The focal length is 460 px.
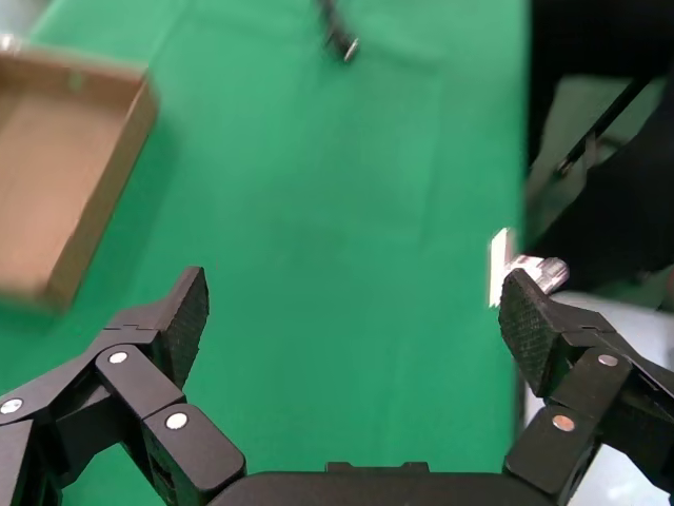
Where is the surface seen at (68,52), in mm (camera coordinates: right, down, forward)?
(-309, -231, 519)

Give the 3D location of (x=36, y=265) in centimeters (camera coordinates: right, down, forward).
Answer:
(-27.1, 1.1, 40.4)

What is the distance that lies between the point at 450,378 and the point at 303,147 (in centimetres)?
27.8

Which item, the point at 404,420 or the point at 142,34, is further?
the point at 142,34

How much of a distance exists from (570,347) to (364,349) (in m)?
0.299

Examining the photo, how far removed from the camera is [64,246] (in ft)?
1.200

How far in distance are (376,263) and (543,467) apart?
37.0 cm

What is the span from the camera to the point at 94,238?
41.0cm

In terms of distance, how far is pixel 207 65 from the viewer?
20.98 inches

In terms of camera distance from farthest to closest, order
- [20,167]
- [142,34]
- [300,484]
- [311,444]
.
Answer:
[142,34], [20,167], [311,444], [300,484]

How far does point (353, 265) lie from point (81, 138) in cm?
31.0

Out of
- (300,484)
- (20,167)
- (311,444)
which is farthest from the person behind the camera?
(20,167)

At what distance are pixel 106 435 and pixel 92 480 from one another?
30.3cm

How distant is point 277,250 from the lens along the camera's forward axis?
43.8 cm

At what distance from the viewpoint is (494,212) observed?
1.590 feet

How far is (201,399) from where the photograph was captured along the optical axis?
37.2cm

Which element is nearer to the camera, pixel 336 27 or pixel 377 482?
pixel 377 482

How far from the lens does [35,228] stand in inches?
16.51

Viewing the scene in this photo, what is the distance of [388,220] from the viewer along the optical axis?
0.466m

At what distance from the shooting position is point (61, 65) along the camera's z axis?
46.0 centimetres

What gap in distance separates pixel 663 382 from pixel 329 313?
1.068 feet

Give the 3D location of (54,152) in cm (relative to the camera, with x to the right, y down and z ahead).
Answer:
(-28.7, -10.2, 45.7)

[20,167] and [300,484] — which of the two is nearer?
[300,484]
